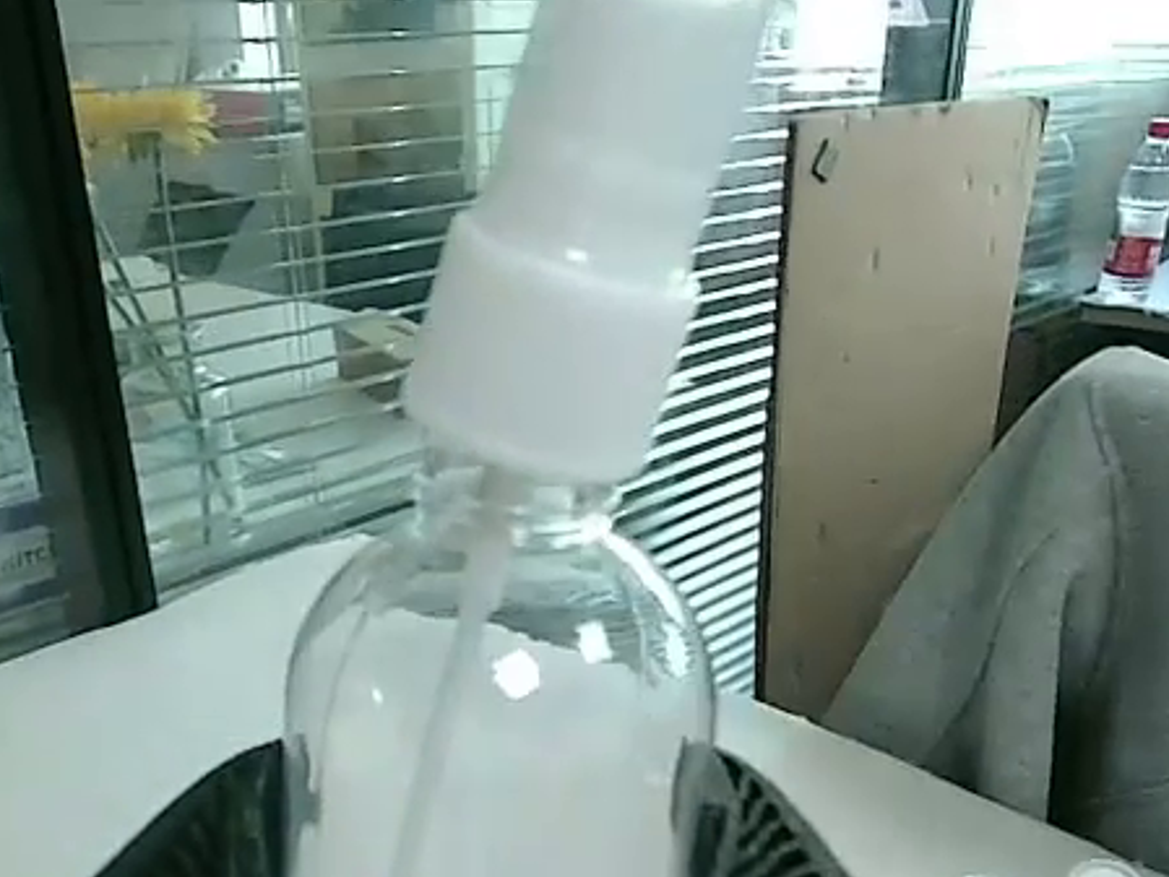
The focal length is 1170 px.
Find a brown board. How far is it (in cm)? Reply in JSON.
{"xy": [907, 193], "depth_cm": 102.8}
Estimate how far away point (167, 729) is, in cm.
60.4
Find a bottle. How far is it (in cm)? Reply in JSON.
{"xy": [1149, 180], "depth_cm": 143.4}
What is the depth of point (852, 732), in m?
0.615
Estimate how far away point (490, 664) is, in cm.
10.7
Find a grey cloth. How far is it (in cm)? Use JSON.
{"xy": [1086, 654], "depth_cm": 50.5}
